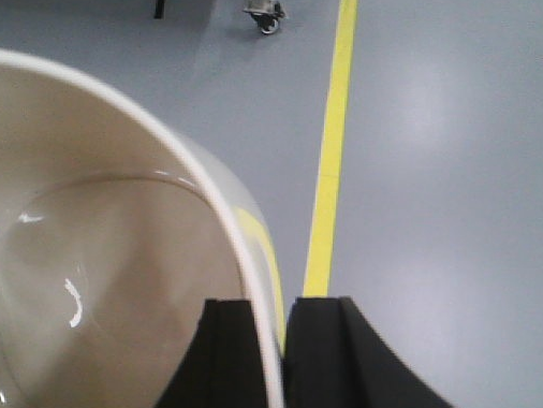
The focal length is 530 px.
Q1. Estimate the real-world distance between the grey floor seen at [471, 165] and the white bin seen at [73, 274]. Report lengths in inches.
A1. 54 inches.

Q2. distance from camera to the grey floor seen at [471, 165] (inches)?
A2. 56 inches.

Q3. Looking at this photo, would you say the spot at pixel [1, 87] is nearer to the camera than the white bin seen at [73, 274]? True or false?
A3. True.

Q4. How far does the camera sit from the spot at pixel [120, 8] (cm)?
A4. 195 centimeters.

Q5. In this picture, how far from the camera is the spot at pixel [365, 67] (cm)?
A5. 170 centimeters.

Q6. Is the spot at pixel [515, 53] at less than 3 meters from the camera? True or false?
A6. True.

